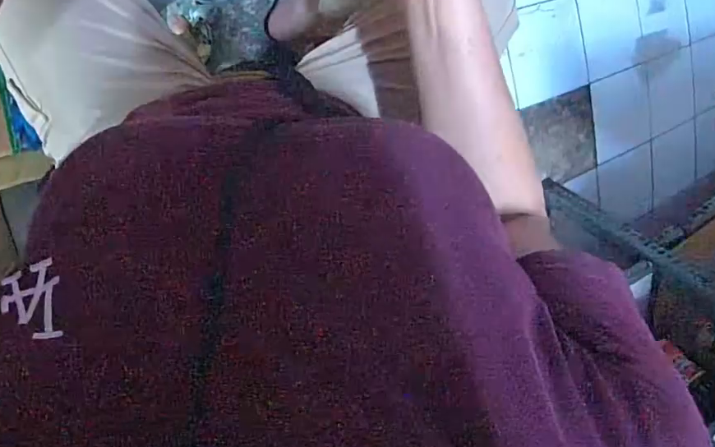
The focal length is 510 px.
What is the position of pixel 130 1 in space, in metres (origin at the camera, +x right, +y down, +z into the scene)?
(-0.200, -0.196, 0.386)

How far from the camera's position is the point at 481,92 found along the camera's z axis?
1.116 ft

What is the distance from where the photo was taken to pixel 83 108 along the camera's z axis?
0.394m

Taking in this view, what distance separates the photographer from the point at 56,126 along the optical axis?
388 millimetres

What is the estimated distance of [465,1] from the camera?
1.051 feet

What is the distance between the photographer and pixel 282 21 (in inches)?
28.47

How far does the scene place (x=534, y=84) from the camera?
0.982 m

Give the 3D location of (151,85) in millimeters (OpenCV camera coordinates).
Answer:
(-186, -123, 419)

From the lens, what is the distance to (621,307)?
0.937ft

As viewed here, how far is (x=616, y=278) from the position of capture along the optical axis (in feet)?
0.966

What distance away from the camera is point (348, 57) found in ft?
1.546

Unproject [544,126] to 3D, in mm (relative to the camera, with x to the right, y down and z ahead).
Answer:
(411, -198, 1036)
